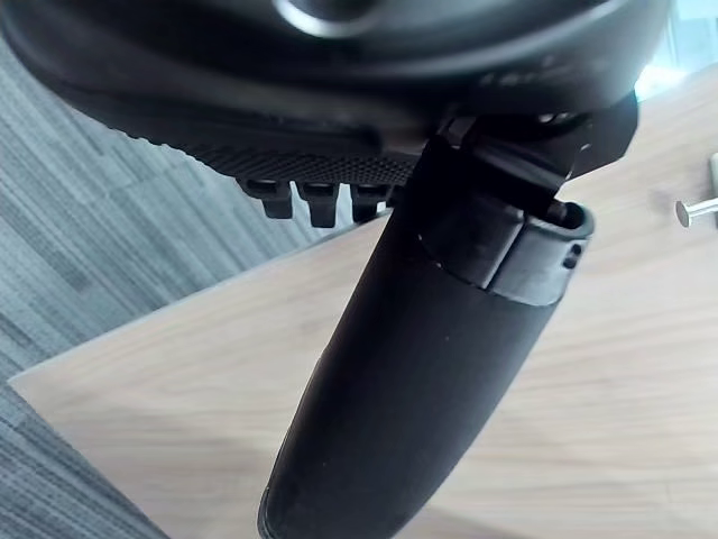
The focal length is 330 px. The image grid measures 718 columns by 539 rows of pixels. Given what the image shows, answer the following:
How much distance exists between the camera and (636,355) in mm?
212

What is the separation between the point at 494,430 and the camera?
0.894ft

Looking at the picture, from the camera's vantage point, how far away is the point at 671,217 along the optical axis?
0.583 feet

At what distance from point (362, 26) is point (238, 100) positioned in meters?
0.020

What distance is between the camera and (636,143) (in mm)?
170

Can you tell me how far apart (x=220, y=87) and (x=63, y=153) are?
0.900m

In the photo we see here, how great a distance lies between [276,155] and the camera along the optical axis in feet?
0.218

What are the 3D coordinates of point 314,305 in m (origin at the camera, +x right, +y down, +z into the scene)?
(-0.048, 0.014, 0.271)

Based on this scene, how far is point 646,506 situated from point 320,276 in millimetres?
301

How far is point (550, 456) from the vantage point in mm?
264

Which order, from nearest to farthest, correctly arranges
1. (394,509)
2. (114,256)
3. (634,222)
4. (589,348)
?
(394,509)
(634,222)
(589,348)
(114,256)

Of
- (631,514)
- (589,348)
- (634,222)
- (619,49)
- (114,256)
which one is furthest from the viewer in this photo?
(114,256)

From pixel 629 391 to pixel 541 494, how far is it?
0.404 feet

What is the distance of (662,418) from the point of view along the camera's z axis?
8.72 inches

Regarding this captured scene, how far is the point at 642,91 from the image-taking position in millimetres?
161

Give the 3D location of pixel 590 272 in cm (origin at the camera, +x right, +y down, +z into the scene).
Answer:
(13.0, -1.0, 20.3)

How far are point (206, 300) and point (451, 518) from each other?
313 millimetres

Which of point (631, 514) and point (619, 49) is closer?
point (619, 49)

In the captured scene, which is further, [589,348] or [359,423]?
[589,348]

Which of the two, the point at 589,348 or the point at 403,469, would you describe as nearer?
the point at 403,469

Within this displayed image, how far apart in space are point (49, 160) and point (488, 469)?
90.6 centimetres

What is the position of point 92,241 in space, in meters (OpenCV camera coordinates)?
(-0.562, -0.093, 0.674)

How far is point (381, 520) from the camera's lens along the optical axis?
0.064 m
